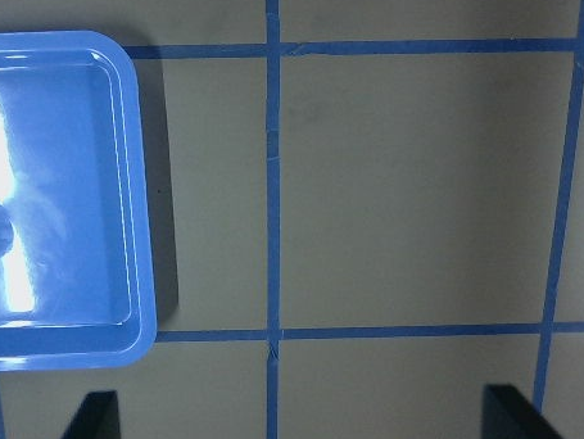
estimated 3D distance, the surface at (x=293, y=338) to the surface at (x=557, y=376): 9 in.
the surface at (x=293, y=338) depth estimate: 21 in.
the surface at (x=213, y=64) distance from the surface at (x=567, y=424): 18 in.
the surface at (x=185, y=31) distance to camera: 17 in.
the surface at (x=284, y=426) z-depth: 22 in.
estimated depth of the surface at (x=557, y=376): 22 in.
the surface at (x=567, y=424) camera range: 23 in.
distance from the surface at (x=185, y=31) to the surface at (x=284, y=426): 14 in.
